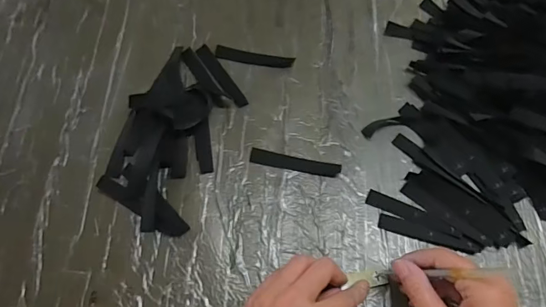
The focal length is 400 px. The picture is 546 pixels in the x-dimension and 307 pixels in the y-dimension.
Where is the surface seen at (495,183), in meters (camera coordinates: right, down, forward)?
(0.216, 0.029, 0.394)

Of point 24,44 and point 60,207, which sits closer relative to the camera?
point 60,207

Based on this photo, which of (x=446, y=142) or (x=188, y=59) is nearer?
(x=446, y=142)

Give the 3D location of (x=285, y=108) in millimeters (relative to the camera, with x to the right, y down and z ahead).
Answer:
(13, -49, 437)

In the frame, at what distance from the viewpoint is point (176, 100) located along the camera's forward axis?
0.432 metres

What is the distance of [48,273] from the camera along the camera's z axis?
0.365 metres

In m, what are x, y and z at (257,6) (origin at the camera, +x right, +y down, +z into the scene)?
(-0.019, -0.180, 0.495)

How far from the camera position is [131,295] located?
35.9 centimetres

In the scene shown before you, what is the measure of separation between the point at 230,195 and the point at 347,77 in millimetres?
186

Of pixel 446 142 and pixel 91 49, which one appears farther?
pixel 91 49

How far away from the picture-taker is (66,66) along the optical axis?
1.503 feet

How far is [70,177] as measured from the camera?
0.402 m

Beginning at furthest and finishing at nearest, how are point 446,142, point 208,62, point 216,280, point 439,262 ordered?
point 208,62, point 446,142, point 216,280, point 439,262

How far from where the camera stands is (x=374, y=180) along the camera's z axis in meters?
0.402

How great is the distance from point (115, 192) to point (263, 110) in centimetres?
17.1

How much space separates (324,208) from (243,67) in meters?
0.183

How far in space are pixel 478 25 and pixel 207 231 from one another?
367 millimetres

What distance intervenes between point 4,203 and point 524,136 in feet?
1.669

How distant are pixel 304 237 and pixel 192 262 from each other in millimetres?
106

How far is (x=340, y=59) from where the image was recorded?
0.461 meters

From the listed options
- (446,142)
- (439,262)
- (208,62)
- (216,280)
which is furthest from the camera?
(208,62)

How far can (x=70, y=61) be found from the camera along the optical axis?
46.1cm

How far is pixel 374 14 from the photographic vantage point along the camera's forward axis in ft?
1.599
